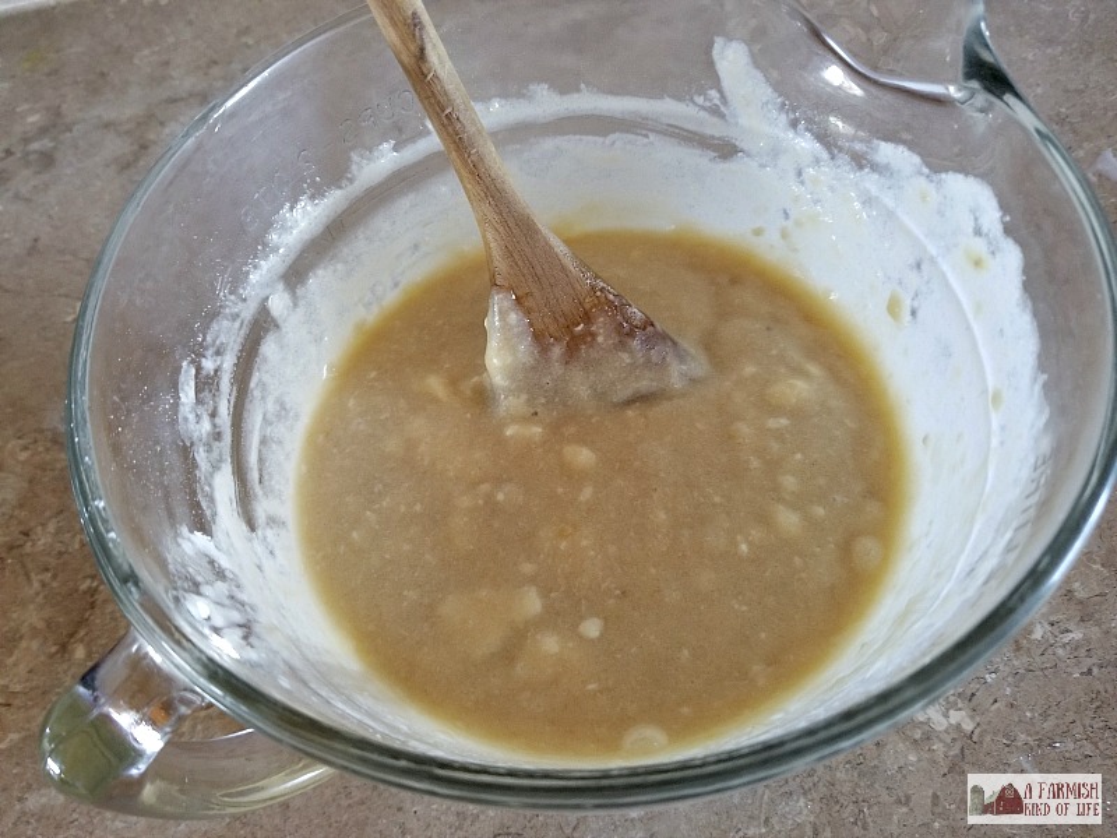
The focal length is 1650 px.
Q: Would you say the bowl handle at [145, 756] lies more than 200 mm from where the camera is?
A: Yes.
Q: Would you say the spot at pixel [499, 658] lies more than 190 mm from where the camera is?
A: Yes.
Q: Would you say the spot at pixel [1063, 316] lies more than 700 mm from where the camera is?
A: No.
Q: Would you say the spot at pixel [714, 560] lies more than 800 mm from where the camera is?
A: No.
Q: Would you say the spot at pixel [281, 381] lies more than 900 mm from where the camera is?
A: No.
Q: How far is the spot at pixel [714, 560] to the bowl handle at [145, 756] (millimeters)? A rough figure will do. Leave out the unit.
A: 129
